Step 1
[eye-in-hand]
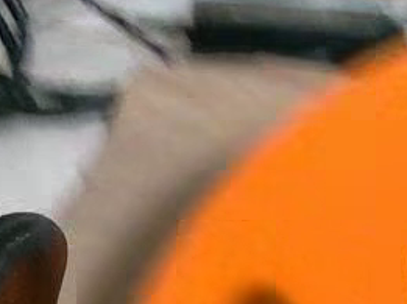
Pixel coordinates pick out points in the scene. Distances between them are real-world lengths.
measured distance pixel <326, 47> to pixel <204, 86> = 0.101 m.
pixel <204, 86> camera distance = 0.348 m.
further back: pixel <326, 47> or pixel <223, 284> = Pixel <326, 47>.
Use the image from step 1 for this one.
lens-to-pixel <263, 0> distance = 0.442 m.
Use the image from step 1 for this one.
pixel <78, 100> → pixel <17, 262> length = 0.265 m.
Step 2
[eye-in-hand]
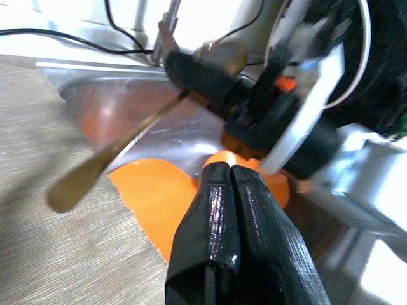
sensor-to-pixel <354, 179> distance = 0.167 m.
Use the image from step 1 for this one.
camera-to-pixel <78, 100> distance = 0.338 m.
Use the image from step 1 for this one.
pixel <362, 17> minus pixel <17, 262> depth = 0.341 m.
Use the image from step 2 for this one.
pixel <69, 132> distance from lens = 0.238 m.
